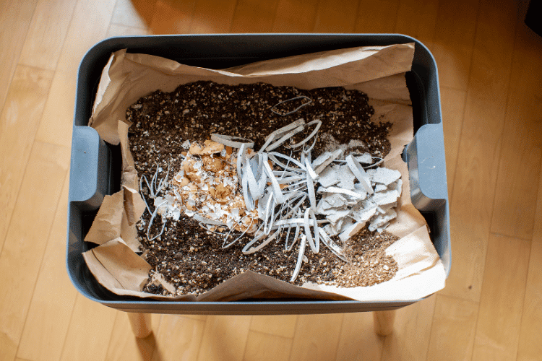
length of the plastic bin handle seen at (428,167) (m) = 0.118
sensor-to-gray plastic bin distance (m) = 0.848
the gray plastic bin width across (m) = 0.533
